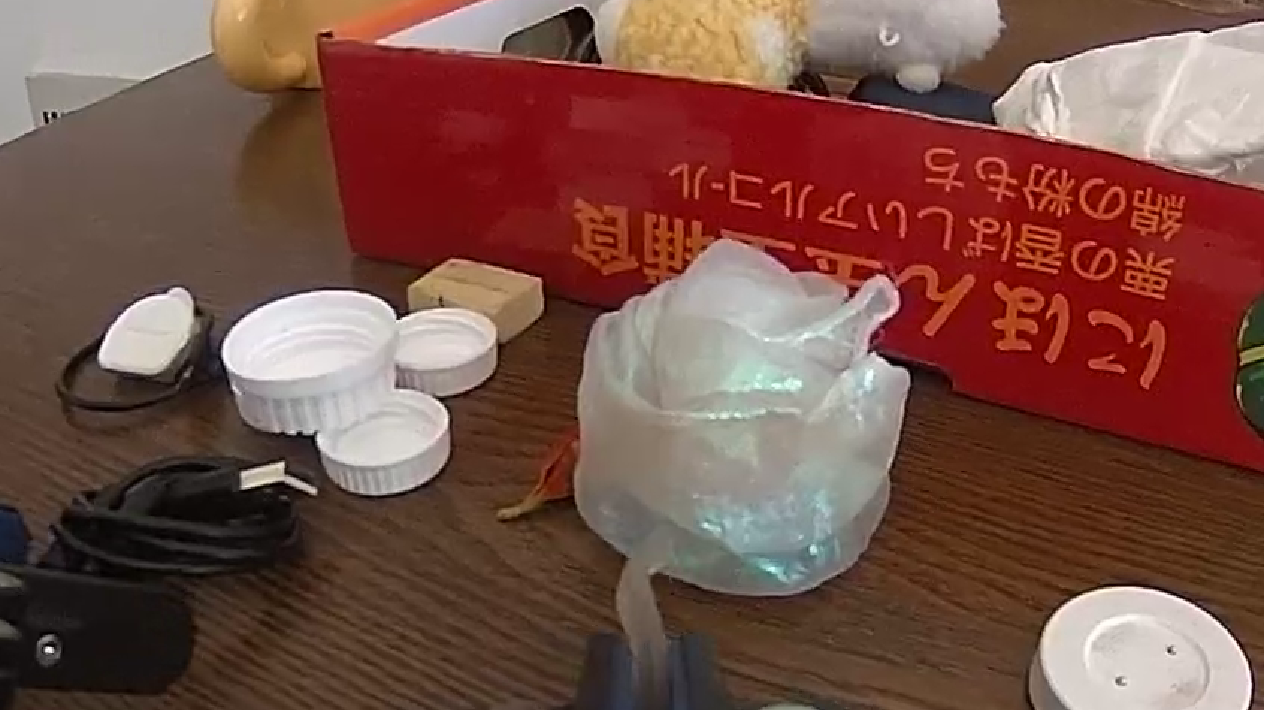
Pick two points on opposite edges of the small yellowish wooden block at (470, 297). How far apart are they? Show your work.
Real span ≈ 3.6 cm
Endpoints: (414, 283), (542, 315)
Span in pixels = sqrt((542 - 414)^2 + (315 - 283)^2) = 132 px
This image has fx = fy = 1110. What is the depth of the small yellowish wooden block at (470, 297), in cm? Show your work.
Distance from the camera = focal length * real span / span in pixels = 1110 * 3.6 / 132 = 30.3 cm
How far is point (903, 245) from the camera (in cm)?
25.0
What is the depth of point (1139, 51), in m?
0.29
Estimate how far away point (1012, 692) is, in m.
0.19
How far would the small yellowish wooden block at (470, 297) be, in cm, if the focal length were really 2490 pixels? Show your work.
Distance from the camera = focal length * real span / span in pixels = 2490 * 3.6 / 132 = 67.9 cm
